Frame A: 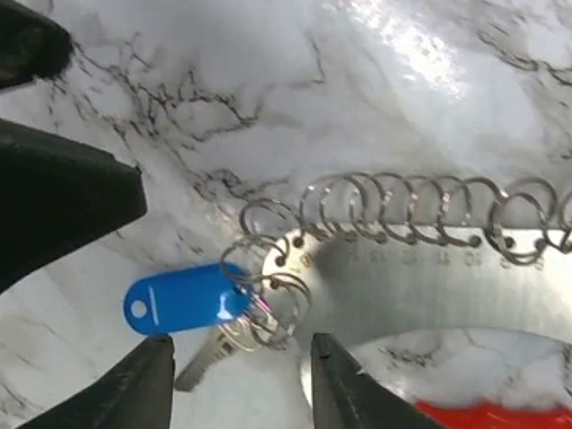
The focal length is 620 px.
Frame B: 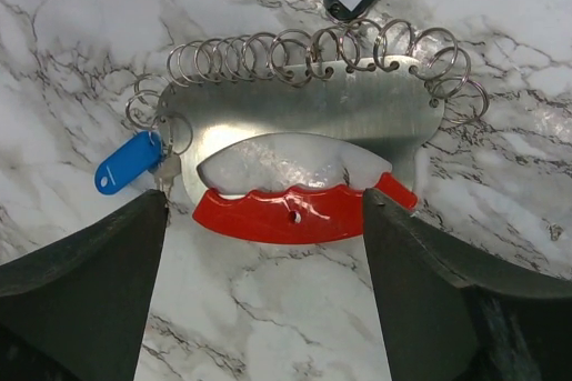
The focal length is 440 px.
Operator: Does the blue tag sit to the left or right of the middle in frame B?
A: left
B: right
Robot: A
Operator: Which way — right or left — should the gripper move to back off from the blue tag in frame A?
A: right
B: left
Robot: A
